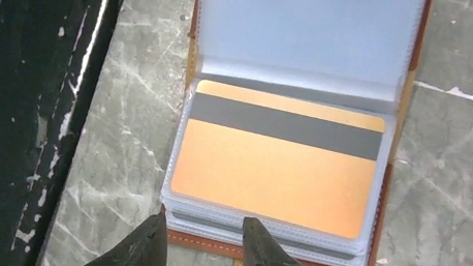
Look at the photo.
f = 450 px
claw tip to the tan credit card distance - 2.6 in
